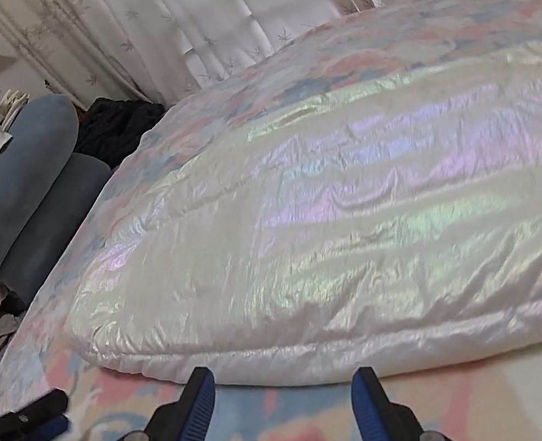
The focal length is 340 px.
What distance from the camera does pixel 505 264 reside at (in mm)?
139

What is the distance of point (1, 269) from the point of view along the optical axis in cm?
71.3

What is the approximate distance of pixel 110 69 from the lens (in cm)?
135.4

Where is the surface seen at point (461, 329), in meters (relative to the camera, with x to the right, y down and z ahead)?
(0.091, 0.048, 0.136)

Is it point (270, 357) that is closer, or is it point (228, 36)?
point (270, 357)

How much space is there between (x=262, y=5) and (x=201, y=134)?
77.8cm

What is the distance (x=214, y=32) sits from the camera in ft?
4.182

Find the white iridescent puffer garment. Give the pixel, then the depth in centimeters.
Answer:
[392,238], 18.6 centimeters

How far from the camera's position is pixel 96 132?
1268 millimetres

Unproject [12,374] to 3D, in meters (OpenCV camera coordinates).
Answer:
(-0.500, 0.259, 0.451)

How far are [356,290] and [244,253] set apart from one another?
9.1 cm

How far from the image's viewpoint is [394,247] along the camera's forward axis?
18.1 centimetres

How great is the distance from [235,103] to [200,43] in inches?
29.37

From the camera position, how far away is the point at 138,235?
372 millimetres

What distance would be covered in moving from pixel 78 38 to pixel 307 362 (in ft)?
5.647

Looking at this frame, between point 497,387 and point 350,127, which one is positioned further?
point 350,127

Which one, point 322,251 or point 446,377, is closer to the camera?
point 446,377

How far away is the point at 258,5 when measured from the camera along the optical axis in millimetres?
1166
